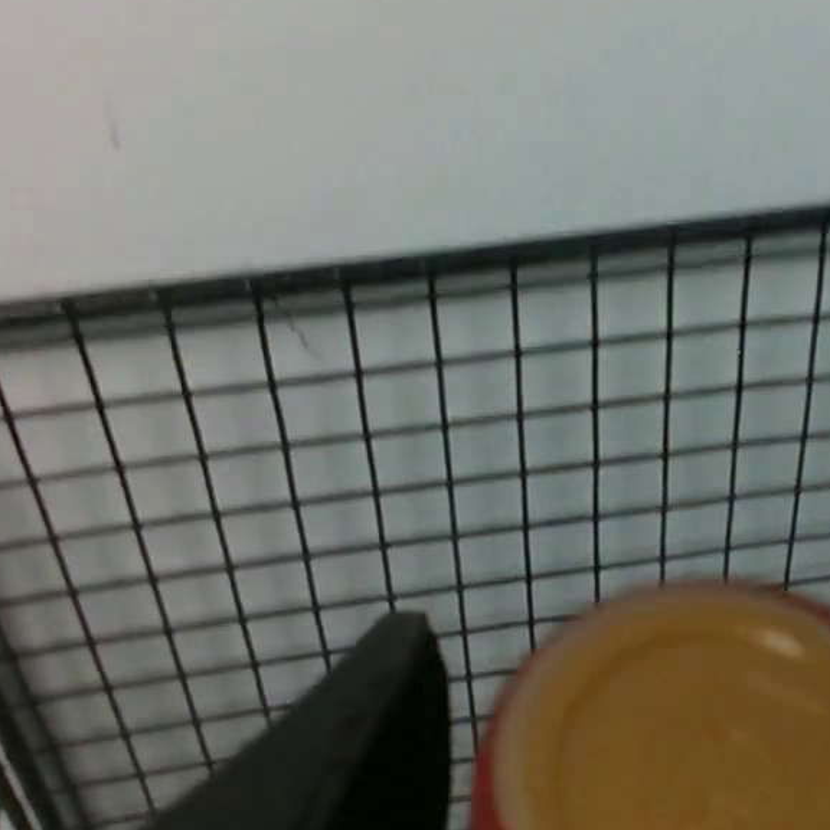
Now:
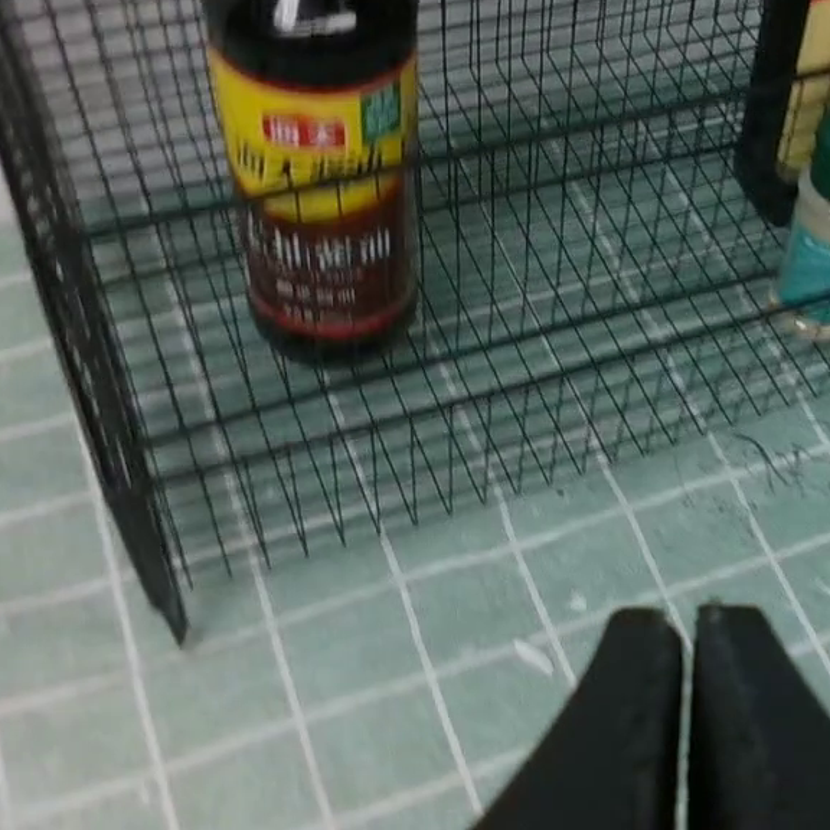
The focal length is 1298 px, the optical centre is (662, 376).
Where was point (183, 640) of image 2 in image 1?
out of view
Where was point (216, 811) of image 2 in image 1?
out of view
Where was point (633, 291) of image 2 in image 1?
out of view
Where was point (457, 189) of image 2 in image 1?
out of view
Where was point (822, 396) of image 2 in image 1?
out of view
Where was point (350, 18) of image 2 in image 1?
out of view
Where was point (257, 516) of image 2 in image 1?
out of view
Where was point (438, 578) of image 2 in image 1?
out of view
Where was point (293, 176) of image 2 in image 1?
out of view
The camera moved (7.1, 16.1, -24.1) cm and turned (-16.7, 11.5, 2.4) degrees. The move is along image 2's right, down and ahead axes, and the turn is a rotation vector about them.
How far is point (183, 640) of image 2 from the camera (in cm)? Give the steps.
Same point in image 1: out of view, so can't triangulate
Depth by eye ≈ 47.0 cm
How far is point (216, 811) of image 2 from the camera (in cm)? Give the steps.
Same point in image 1: out of view, so can't triangulate
Depth by eye ≈ 44.0 cm
